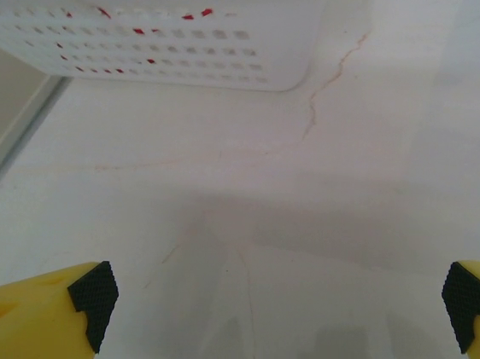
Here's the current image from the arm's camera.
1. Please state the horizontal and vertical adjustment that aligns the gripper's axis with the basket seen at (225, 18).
0.8 inches left, 2.5 inches up
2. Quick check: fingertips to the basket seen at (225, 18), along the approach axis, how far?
2.9 inches
